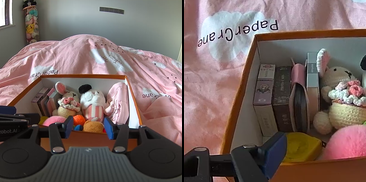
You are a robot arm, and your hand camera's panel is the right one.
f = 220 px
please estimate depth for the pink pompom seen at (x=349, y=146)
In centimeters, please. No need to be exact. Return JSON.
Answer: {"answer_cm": 21}
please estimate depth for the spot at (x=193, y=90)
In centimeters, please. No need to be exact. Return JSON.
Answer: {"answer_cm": 36}
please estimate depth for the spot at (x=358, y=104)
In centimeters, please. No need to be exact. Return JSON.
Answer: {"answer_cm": 25}
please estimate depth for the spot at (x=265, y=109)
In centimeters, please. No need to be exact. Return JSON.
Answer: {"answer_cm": 29}
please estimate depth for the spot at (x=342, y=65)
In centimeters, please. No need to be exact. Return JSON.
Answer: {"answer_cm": 34}
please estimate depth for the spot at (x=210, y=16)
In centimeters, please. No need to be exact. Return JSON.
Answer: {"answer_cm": 44}
